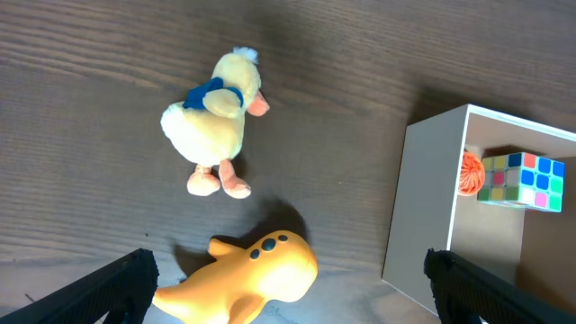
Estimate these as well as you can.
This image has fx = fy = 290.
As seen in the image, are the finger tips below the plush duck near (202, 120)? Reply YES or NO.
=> YES.
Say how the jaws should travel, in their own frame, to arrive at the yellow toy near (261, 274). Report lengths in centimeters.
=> It's 2.5 cm left, 12.9 cm down and 11.7 cm forward in the gripper's frame.
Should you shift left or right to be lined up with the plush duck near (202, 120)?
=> Left for the plush duck near (202, 120).
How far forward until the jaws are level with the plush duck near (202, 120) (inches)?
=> Still 7.1 in.
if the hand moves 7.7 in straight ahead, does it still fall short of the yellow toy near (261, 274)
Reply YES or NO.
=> NO
